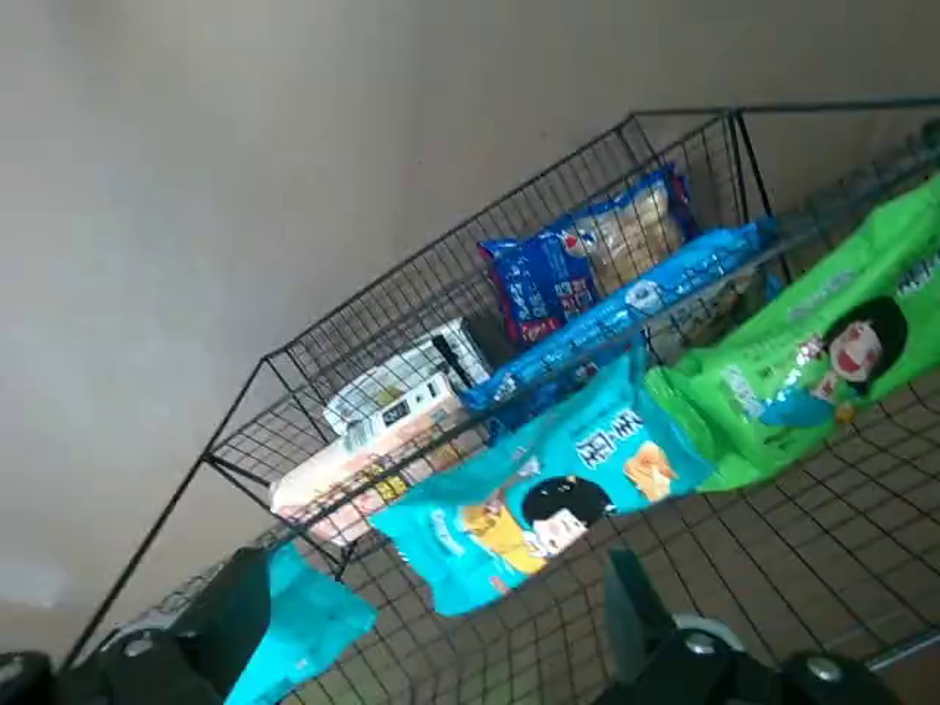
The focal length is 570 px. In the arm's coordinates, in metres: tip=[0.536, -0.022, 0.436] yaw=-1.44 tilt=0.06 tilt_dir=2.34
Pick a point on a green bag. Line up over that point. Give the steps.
Green bag: pixel (846, 334)
Going straight down, the gripper lands at: (458, 474)
Error right in the image ~ 0.126 m
Error up in the image ~ 0.056 m
Image right, in the arm's axes = (cos(yaw), sin(yaw)) = (cos(-1.44), sin(-1.44)) = (0.130, -0.991)
Image up, in the arm's axes = (-sin(yaw), cos(yaw)) = (0.991, 0.130)
Move = error right * image right + error up * image up = 0.126 * (0.130, -0.991) + 0.056 * (0.991, 0.130) = (0.072, -0.118) m
Target = tip + move = (0.536, -0.022) + (0.072, -0.118) = (0.608, -0.140) m
Length of the move = sqrt(0.072**2 + (-0.118)**2) = 0.138 m
Lined up before moving (within 0.02 m)? 0.138 >= 0.02, so no
